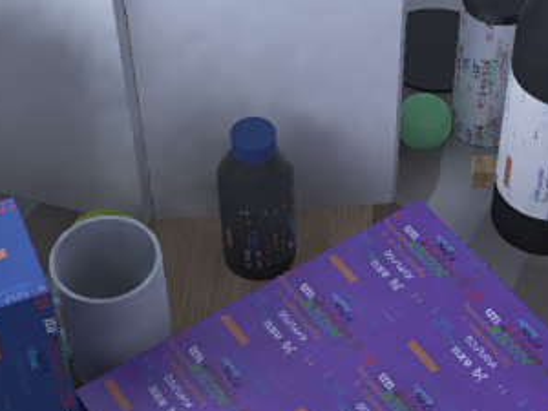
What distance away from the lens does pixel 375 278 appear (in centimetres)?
92.1

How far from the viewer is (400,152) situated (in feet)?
3.49

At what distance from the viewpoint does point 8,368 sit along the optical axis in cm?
74.8

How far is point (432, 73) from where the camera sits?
111.1 cm

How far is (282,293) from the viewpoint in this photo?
0.92 metres

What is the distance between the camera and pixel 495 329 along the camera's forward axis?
0.89m

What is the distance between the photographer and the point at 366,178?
3.304 feet

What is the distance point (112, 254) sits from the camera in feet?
3.02
